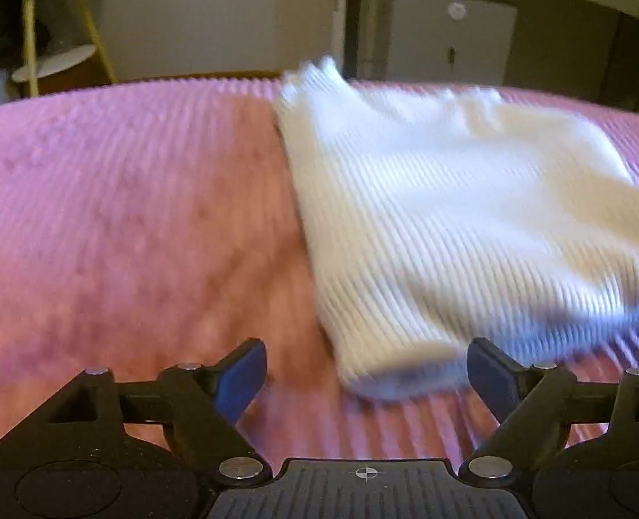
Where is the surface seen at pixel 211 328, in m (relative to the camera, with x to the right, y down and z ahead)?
(-0.052, 0.033, 0.197)

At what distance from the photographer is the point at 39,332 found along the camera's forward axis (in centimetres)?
19.2

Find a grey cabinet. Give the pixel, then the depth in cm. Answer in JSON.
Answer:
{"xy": [449, 34], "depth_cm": 111.0}

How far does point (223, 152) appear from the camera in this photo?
0.320 meters

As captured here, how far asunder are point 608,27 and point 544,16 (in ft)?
1.091

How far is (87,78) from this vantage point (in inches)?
58.93

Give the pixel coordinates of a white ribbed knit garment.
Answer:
(453, 214)

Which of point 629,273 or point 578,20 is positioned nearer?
point 629,273

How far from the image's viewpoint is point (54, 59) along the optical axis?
1.384 meters

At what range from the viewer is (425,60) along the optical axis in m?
1.177

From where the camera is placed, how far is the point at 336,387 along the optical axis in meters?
0.174

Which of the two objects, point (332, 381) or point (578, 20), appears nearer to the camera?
point (332, 381)

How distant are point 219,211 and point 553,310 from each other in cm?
20.1

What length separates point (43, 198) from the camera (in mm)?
282

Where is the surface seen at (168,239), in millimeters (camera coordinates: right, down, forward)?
(-92, -11, 246)

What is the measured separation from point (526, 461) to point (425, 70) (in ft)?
4.388

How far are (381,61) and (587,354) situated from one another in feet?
4.192

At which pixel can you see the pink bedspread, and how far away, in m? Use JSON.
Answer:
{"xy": [80, 220], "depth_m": 0.260}

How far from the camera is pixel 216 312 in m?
0.204

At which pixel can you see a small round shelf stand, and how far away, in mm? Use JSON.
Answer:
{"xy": [52, 21], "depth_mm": 1417}

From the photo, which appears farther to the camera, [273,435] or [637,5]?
[637,5]
